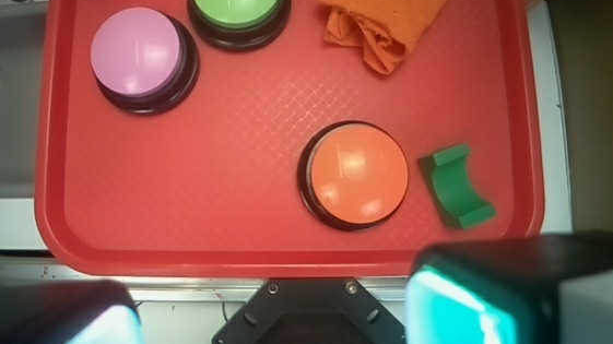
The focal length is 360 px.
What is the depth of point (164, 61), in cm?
27.2
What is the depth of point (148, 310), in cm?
29.8
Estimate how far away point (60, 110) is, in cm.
29.6
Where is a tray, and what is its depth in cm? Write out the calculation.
Pixel: (232, 244)
Edge pixels: (40, 98), (534, 98)
Size in pixels = 534 − 40 = 494 px
Physical size ≈ 41.4 cm
Distance = focal length × physical size / size in pixels = 360 × 41.4 / 494 = 30.2 cm
